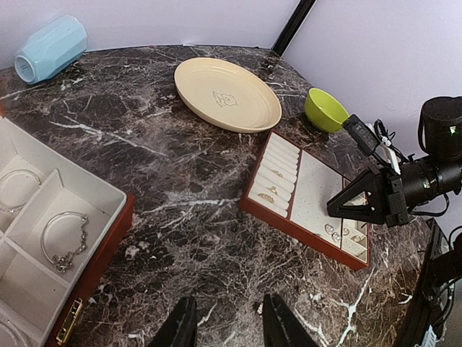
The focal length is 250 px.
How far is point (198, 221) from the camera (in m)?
0.274
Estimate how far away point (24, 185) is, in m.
0.205
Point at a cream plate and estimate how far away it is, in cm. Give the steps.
Pixel: (225, 94)
Edge pixels: (175, 70), (278, 121)
Size in the image = sqrt((278 - 175)**2 + (121 - 70)**2) = 115 px
Actual size ~ 19.5 cm
Depth = focal length * actual size / size in the image = 250 * 19.5 / 115 = 42.4 cm
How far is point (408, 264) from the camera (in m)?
0.372
